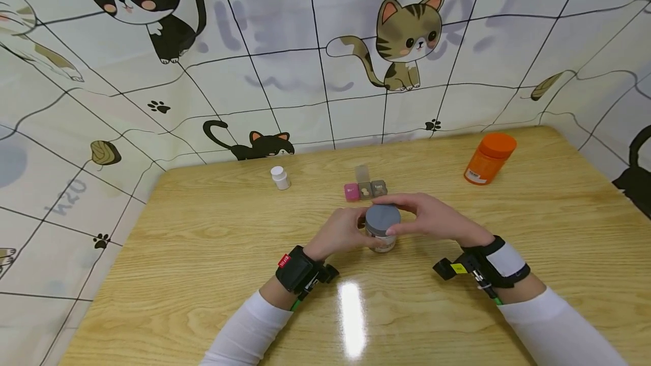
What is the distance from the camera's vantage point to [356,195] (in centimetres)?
50.0

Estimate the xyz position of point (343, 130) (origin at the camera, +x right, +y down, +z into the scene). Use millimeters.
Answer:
(52, -139, 565)

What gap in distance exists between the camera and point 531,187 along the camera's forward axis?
467mm

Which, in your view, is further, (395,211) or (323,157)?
(323,157)

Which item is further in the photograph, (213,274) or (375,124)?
(375,124)

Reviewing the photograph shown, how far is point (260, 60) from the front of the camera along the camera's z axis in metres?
0.419

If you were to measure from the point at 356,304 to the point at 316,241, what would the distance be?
14.2cm

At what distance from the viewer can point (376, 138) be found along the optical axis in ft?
1.947

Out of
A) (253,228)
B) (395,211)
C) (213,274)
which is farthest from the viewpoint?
(253,228)

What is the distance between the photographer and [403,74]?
44.8 centimetres

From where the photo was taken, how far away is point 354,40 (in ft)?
1.280

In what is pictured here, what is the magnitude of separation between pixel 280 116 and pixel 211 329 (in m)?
0.458

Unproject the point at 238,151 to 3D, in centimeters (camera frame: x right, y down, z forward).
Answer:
(-21.4, -9.4, 62.3)

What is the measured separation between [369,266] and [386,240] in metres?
0.079

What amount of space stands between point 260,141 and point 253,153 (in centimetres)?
5.2

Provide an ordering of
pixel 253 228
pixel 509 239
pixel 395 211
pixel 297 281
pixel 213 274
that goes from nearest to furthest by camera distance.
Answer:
pixel 297 281 < pixel 395 211 < pixel 509 239 < pixel 213 274 < pixel 253 228

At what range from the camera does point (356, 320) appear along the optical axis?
0.372m

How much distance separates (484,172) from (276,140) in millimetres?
450

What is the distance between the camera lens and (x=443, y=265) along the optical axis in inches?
13.78

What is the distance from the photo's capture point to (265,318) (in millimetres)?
324

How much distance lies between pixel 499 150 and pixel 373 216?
0.263 m

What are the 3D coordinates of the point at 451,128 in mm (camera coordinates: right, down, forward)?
(298, -142, 554)

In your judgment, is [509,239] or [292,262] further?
[509,239]
